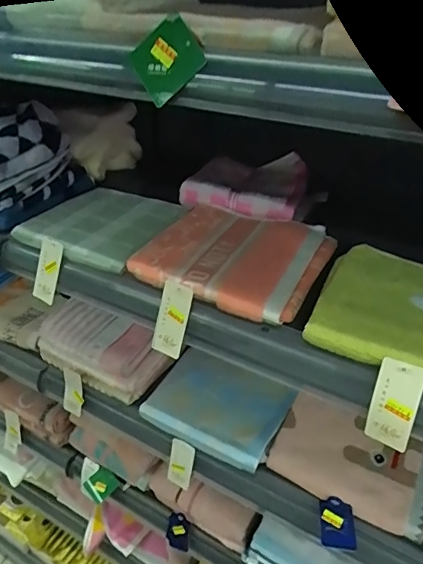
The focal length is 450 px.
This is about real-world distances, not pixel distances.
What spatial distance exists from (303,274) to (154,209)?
0.764ft

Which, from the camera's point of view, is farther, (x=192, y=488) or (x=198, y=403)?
(x=192, y=488)

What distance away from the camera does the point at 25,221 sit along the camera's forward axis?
1.904ft

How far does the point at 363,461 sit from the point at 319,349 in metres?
0.237

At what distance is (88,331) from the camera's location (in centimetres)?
68.5

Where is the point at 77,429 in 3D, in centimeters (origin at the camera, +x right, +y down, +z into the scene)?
(-25.8, 28.4, 86.5)

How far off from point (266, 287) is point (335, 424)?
0.272m

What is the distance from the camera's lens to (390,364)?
14.69 inches

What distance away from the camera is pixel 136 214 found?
1.939ft

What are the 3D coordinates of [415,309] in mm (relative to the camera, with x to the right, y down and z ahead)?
(190, 26, 418)

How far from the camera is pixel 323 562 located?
633mm

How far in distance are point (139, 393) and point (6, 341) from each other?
0.903 ft

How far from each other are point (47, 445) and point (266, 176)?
68.1 centimetres

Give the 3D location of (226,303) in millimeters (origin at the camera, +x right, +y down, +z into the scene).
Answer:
(15, 21, 441)

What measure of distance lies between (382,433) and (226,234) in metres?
0.279

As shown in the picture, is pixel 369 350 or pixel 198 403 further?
pixel 198 403

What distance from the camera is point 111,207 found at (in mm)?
612

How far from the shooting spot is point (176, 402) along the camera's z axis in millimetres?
649

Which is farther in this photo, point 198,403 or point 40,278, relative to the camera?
point 198,403

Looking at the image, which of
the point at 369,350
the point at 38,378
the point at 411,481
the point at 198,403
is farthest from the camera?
the point at 38,378

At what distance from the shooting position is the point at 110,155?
76.8 cm

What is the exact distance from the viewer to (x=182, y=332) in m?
0.471

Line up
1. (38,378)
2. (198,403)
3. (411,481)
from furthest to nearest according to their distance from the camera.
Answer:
(38,378)
(198,403)
(411,481)
